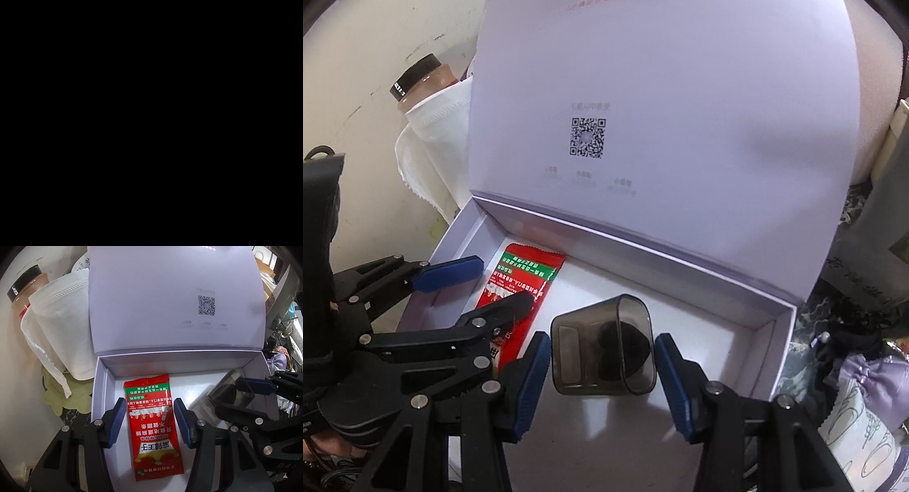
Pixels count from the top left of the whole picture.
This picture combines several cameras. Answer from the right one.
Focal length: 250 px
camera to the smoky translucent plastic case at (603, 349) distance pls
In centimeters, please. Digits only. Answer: 10.5
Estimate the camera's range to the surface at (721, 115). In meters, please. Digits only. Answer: 0.074
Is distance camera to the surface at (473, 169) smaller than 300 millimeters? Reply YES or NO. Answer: YES
